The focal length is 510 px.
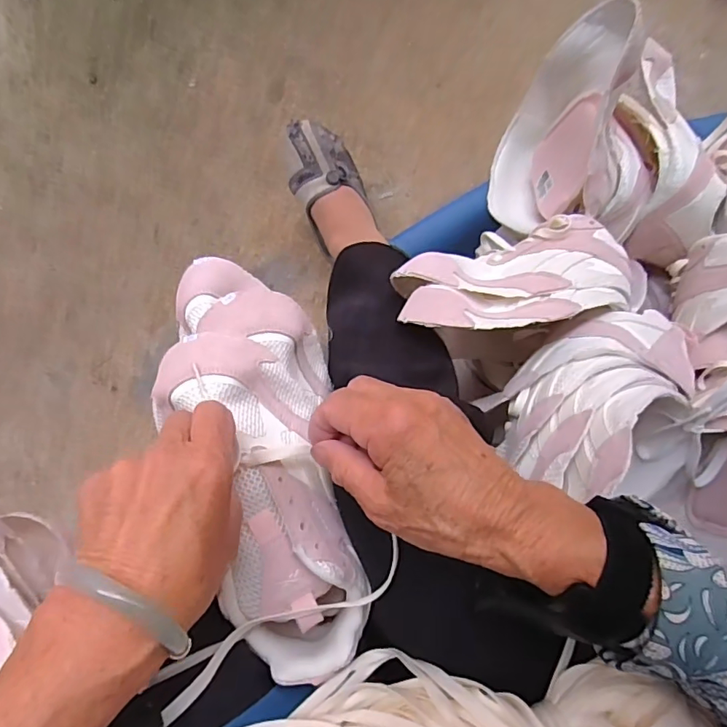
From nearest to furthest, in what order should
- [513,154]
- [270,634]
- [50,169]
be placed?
[270,634] → [513,154] → [50,169]

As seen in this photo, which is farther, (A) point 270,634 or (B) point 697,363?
(B) point 697,363

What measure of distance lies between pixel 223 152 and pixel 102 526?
67.6 centimetres

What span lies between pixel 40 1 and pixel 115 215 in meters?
0.38

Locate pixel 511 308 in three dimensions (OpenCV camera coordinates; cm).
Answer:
(12.0, -4.2, 41.6)

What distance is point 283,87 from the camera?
784 mm

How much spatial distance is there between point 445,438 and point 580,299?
23.4 centimetres

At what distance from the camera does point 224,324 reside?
1.123 feet

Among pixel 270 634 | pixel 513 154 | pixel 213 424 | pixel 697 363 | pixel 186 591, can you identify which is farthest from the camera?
pixel 513 154

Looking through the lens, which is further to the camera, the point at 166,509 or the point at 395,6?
the point at 395,6

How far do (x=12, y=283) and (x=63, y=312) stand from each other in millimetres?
91

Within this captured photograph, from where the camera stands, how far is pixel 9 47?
84.4cm

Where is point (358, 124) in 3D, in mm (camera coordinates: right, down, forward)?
(-8, -345, 775)

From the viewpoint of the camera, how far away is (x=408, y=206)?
0.76 meters

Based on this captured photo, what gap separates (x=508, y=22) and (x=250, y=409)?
76.7cm

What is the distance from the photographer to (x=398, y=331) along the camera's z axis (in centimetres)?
43.0

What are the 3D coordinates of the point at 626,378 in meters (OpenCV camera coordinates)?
(0.198, 0.014, 0.379)

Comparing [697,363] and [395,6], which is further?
[395,6]

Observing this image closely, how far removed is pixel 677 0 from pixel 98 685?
3.409 ft

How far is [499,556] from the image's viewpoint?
222mm

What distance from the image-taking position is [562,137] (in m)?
0.52

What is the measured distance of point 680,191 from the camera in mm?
479

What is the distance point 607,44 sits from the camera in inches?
17.58
